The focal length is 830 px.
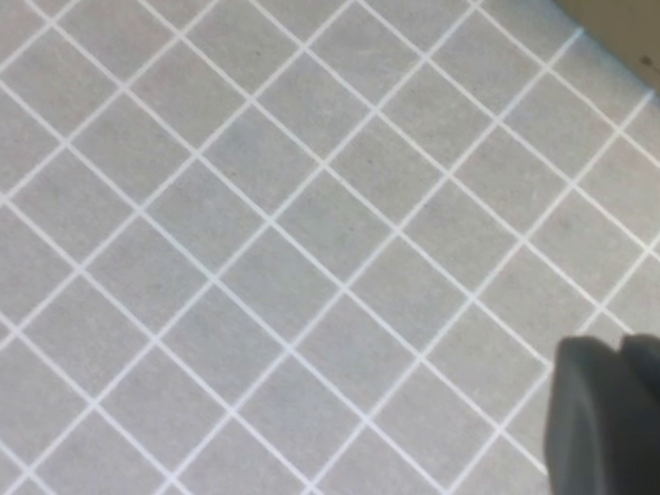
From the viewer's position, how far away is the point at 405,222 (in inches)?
16.06

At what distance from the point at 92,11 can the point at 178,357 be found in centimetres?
17.5

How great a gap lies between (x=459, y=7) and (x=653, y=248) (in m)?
0.156

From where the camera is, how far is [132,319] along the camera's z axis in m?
0.380

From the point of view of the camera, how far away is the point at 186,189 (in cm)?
39.6

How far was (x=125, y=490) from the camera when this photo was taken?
0.365 m

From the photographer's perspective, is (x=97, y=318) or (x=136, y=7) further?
(x=136, y=7)

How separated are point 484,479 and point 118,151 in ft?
0.751

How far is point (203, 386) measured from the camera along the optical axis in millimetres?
378

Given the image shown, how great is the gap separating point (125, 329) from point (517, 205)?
199 millimetres

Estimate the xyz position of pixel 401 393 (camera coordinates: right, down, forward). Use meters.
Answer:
(0.033, 0.068, 0.390)

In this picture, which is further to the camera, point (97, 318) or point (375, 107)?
point (375, 107)

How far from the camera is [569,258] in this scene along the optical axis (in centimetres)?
41.4

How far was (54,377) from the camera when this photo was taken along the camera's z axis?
370 mm

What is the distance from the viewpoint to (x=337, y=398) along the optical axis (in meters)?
0.386

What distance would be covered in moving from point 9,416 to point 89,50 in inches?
6.96

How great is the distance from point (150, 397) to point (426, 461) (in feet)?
0.422

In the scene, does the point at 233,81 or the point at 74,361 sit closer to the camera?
the point at 74,361

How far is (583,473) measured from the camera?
0.104m

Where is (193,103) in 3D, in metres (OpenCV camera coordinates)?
(-0.067, -0.071, 0.405)

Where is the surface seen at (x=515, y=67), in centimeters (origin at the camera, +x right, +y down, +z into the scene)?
(9.4, -9.2, 43.3)
